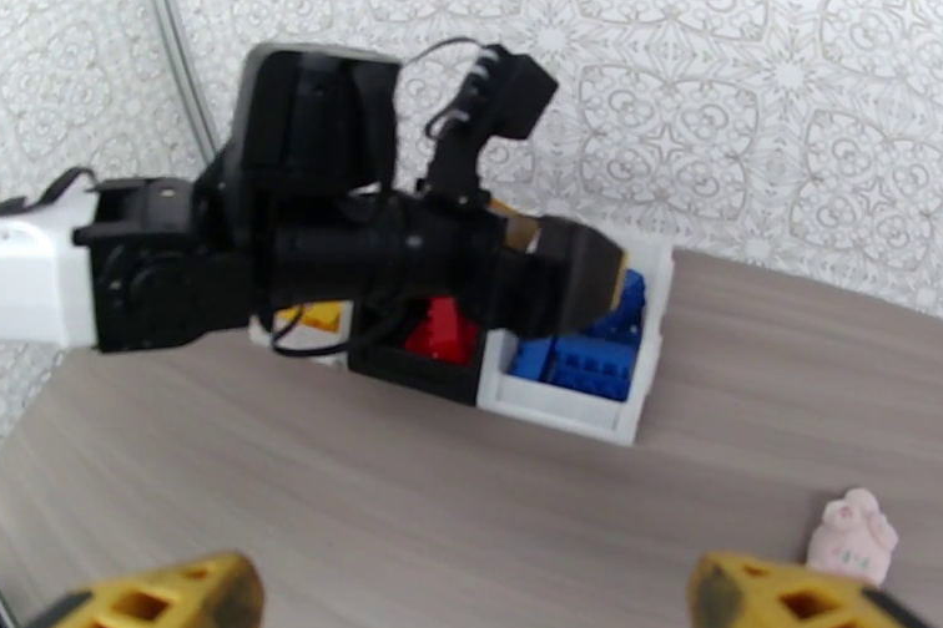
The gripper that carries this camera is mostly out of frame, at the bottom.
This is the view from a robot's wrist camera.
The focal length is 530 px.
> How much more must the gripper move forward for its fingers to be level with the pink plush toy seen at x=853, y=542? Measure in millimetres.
102 mm
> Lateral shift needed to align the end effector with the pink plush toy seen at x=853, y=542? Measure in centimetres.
24.9 cm to the right
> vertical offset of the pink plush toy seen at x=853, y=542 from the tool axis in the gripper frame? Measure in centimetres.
15.7 cm down
